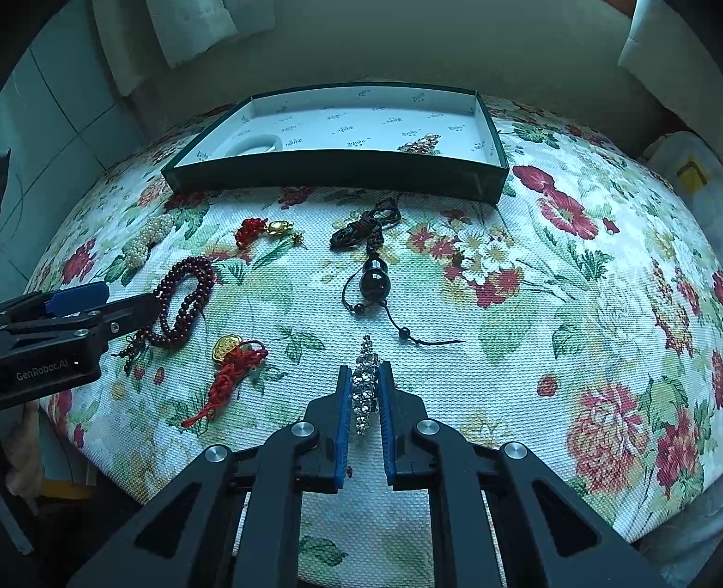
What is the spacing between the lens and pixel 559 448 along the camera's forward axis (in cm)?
10.1

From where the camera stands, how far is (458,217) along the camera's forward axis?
0.190 metres

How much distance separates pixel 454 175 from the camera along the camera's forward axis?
0.183 meters

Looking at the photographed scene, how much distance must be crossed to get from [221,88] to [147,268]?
57.2 cm

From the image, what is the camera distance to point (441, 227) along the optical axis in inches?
7.27

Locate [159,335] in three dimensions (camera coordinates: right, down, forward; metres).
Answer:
(-0.134, 0.026, 0.151)

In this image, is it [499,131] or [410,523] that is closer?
[410,523]

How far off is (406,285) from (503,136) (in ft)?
0.828

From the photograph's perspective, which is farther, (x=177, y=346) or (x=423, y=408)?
(x=177, y=346)

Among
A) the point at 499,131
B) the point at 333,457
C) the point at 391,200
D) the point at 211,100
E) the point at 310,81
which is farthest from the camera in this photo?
the point at 211,100

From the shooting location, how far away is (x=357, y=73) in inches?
17.91

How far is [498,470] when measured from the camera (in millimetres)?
61

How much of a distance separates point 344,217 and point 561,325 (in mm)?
162

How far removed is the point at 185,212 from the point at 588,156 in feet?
1.587

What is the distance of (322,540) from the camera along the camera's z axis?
0.298ft

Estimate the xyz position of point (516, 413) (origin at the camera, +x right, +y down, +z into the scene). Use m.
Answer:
(0.076, 0.058, 0.115)

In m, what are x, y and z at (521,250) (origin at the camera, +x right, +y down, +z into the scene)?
(0.109, -0.030, 0.170)

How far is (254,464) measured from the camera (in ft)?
0.217

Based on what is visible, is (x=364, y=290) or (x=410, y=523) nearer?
(x=410, y=523)

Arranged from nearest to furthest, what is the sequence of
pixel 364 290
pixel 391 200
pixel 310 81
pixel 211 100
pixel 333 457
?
pixel 333 457, pixel 364 290, pixel 391 200, pixel 310 81, pixel 211 100

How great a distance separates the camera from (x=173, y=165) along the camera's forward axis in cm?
24.1

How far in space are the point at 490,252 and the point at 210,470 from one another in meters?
0.184

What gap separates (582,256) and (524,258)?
58 mm
